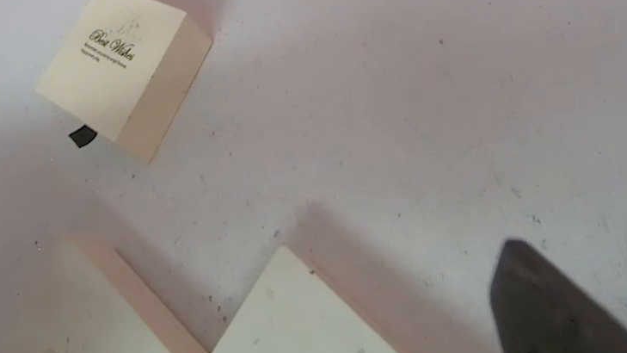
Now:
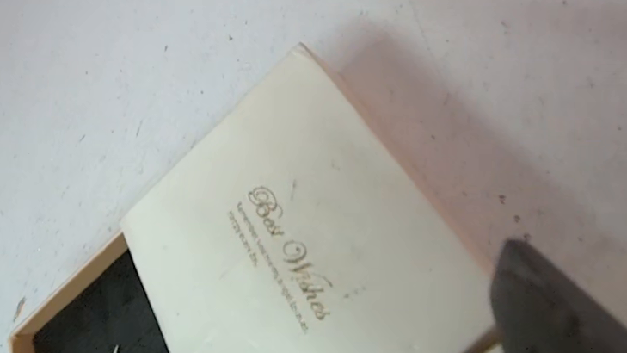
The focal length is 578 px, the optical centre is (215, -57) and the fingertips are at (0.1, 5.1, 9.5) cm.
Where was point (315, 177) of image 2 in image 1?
[80, 329]
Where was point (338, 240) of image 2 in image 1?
out of view
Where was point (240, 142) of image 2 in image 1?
[32, 323]
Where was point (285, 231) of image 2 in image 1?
out of view
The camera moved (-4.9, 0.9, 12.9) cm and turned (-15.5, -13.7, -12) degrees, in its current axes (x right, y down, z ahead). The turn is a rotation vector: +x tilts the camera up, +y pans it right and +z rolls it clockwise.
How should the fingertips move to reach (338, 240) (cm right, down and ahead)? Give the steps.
Match in image 1: out of view, so can't triangulate
Depth by eye ≈ 17.2 cm
Right of the camera ≈ 3.7 cm
Down from the camera ≈ 8.3 cm
From the fingertips = (right, down, depth) − fingertips = (3.7, 8.3, 17.2) − (0.1, 5.1, 9.5) = (3.6, 3.2, 7.7) cm
If I closed now, would that point be between the fingertips? no
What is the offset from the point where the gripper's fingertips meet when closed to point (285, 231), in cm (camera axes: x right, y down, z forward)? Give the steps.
Match in image 1: out of view, so can't triangulate
Depth by eye ≈ 18.1 cm
Right of the camera ≈ 2.2 cm
Down from the camera ≈ 8.4 cm
From the fingertips = (right, down, depth) − fingertips = (2.2, 8.4, 18.1) − (0.1, 5.1, 9.5) = (2.1, 3.3, 8.6) cm
If I closed now, would that point be between the fingertips? no
